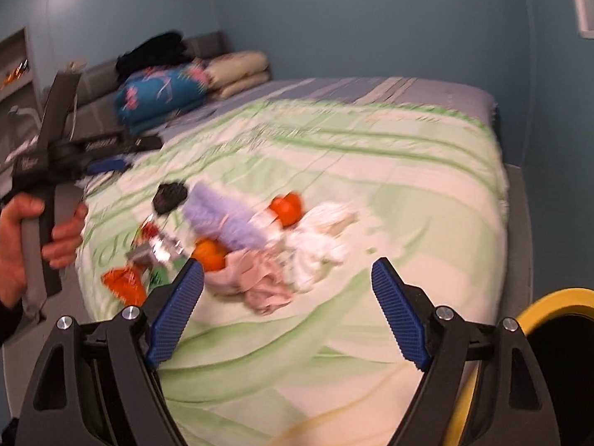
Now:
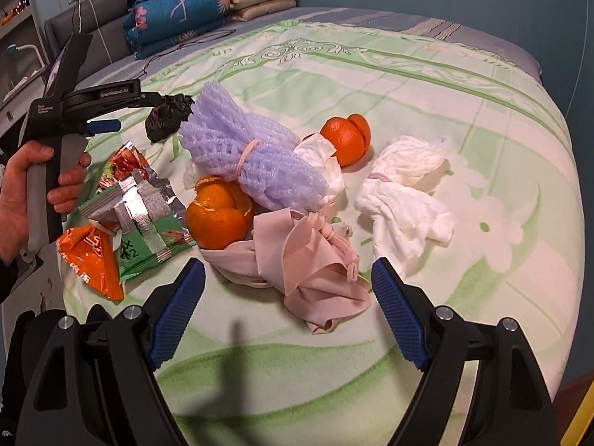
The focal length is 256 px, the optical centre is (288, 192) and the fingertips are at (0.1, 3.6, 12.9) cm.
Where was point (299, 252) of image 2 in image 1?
[249, 271]
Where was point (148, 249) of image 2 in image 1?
[169, 279]
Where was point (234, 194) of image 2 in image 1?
[216, 247]
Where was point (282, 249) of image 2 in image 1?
[240, 269]
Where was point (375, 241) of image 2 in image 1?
[294, 265]
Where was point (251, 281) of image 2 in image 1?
[227, 289]
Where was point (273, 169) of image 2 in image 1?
[237, 229]
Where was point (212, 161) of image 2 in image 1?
[203, 228]
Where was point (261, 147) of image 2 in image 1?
[231, 217]
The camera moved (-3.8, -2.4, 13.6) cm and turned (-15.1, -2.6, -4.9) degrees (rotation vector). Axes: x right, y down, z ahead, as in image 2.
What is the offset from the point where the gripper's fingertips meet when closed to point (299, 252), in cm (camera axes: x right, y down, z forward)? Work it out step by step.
In image 1: (249, 271)
Lens distortion: small
With the camera's turn undone = (249, 271) rotated by (15.1, 2.6, 4.9) degrees = (259, 198)
Parallax in y = 198 - 252 = -54 px
Pixels from centre = 198 - 192 = 6 px
Depth = (focal length · move down - pixels from centre · move ahead) / parallax = (256 · (-2.4) - 6 · 13.6) / (-54) = (-614.4 - 81.6) / (-54) = -696 / (-54) = 12.9 cm
Right of the camera = (x - centre x) · depth / focal length = (299 - 288) · 12.9 / 256 = 0.6 cm
Down from the camera = (y - centre y) · depth / focal length = (252 - 192) · 12.9 / 256 = 3.0 cm
Offset = (right, down, depth) - fingertips = (0.6, 3.0, 12.9) - (0.1, 3.6, 12.9) = (0.5, -0.6, 0.0) cm
Is that point where the fingertips would close? yes
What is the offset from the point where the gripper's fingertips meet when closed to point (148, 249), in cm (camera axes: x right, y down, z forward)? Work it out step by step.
In image 1: (169, 279)
Lens distortion: too large to triangulate
Depth ≈ 16.2 cm
Right of the camera ≈ -10.2 cm
Down from the camera ≈ 4.1 cm
Offset = (right, down, depth) - fingertips = (-10.2, 4.1, 16.2) - (0.1, 3.6, 12.9) = (-10.3, 0.5, 3.3) cm
Is that point where the fingertips would close? no
